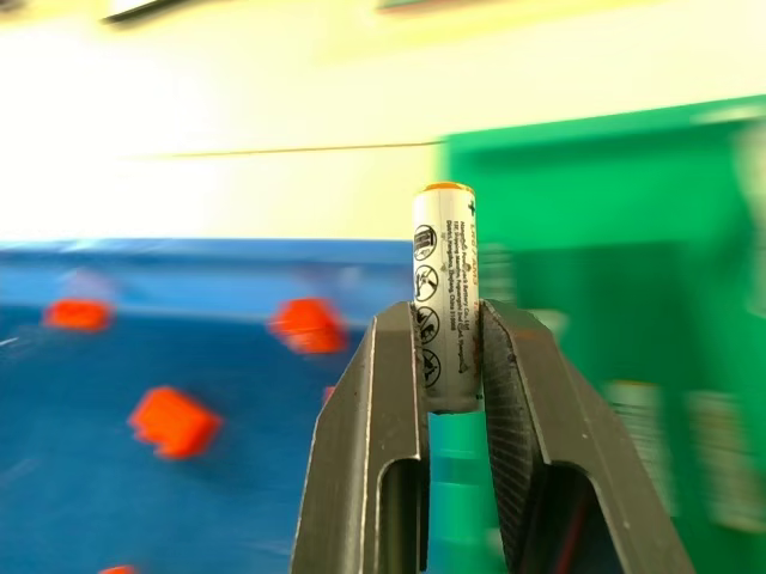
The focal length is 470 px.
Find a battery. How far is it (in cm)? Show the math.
Pixel: (445, 294)
Endpoints: (442, 183), (451, 413)
Size in pixels = sqrt((451 - 442)^2 + (413 - 183)^2) = 230 px
Real size ≈ 4.7 cm
Distance from the camera = focal length * real size / size in pixels = 470 * 4.7 / 230 = 9.6 cm
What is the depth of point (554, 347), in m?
0.072
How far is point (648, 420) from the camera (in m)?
0.179
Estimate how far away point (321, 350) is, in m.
0.223
